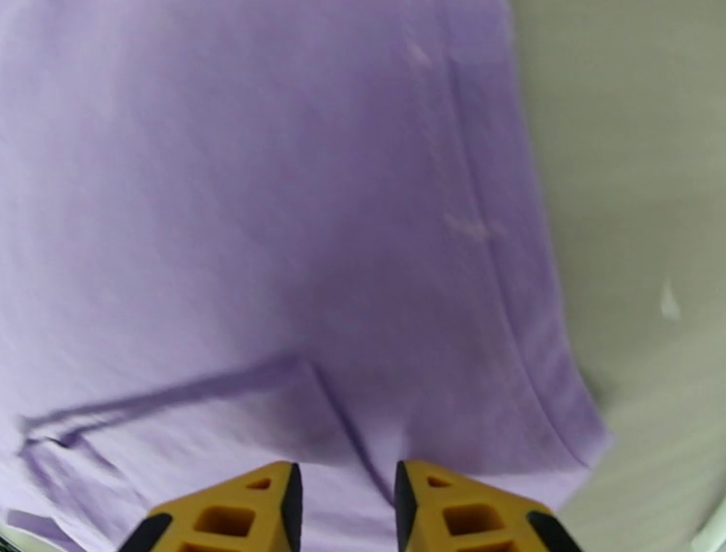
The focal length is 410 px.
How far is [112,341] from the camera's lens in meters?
0.096

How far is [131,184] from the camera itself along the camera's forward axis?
8.0 centimetres

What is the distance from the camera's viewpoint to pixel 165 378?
3.87 inches

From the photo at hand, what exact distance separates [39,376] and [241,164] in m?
0.116

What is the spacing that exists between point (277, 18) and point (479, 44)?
0.038 metres

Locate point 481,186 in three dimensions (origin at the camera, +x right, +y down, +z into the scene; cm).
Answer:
(2.3, -1.7, 7.4)

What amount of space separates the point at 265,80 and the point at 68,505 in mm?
220

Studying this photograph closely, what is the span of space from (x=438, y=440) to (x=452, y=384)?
0.060 ft

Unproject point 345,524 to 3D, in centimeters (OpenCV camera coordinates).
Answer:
(-0.5, 8.1, 11.4)

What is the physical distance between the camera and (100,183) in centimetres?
8.0

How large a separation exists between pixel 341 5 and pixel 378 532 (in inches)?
5.70

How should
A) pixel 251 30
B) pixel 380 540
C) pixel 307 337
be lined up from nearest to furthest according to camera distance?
pixel 251 30 < pixel 307 337 < pixel 380 540

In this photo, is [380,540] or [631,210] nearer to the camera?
[631,210]

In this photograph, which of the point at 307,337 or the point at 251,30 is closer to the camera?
the point at 251,30

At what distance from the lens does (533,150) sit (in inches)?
2.76

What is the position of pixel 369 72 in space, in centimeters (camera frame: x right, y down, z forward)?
(0.1, -3.7, 6.8)

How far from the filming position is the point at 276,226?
0.080 metres

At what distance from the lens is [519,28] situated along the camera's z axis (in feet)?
0.202

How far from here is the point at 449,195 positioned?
7.5 centimetres

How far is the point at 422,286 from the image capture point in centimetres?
8.2

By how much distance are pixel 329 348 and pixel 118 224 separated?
0.058 metres

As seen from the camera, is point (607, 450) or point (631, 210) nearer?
point (631, 210)

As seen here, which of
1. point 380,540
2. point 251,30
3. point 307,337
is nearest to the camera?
point 251,30
